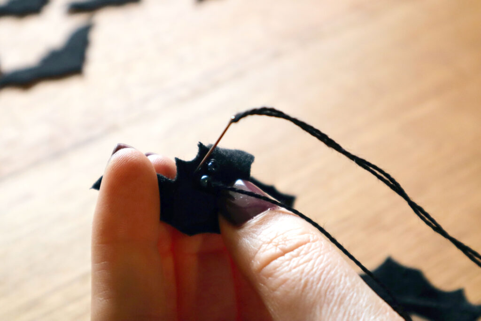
Please tell me the depth of the felt bat cutout at (196, 197) as seen from the camera. I need it in cm.
Answer:
14.1 centimeters
